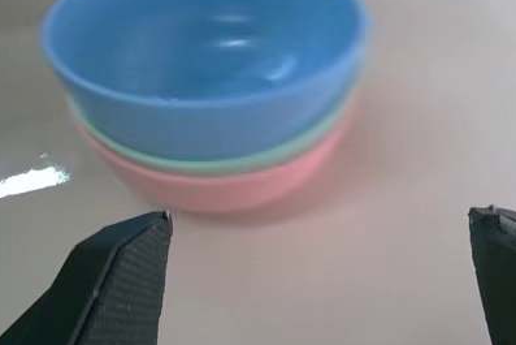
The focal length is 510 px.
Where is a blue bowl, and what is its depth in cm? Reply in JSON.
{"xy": [260, 68], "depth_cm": 28.6}
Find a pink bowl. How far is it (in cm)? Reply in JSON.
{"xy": [243, 192], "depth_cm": 22.2}
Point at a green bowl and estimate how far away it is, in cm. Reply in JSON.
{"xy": [286, 151], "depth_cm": 21.5}
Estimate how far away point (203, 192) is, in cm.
21.8
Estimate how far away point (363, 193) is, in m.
0.247
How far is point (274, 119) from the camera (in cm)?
20.0
